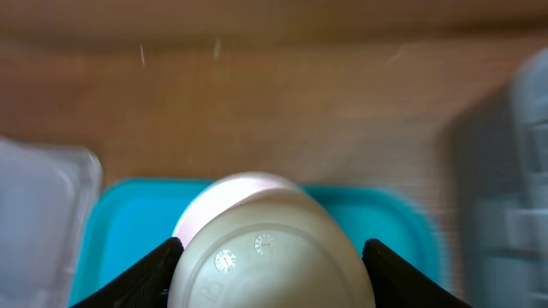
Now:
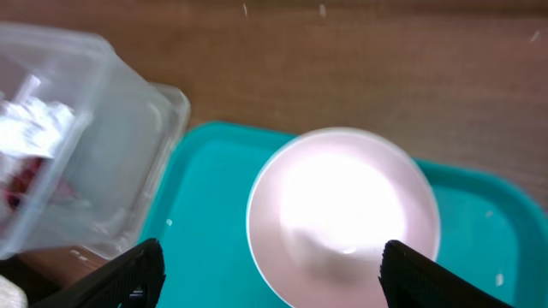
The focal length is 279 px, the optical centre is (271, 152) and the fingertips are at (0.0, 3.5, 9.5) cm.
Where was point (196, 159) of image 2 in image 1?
[115, 221]
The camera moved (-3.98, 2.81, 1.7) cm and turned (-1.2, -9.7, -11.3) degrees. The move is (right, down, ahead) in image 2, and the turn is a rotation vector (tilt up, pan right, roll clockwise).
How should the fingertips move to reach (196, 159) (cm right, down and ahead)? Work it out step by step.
In image 1: (115, 221)
Lens distortion: small
With the camera's turn undone = (115, 221) rotated by (1.2, 9.7, 11.3) degrees = (164, 185)
Parallax in x = 164 − 196 = -32 px
Pixels from centre = 164 − 271 = -107 px
Depth = (focal length × move right − pixels from centre × move ahead) ÷ parallax = (279 × (-3.98) − (-107) × 1.7) ÷ (-32) = (-1110.42 − (-181.9)) ÷ (-32) = -928.52 ÷ (-32) = 29.0 cm
Right of the camera = (x − centre x) × depth ÷ focal length = (196 − 271) × 29.0 ÷ 279 = -7.8 cm
Down from the camera = (y − centre y) × depth ÷ focal length = (159 − 152) × 29.0 ÷ 279 = 0.7 cm
Offset = (right, down, depth) − fingertips = (-7.8, 0.7, 29.0) − (0.0, 3.5, 9.5) = (-7.8, -2.8, 19.5) cm
If I closed now, would that point be between the fingertips? no
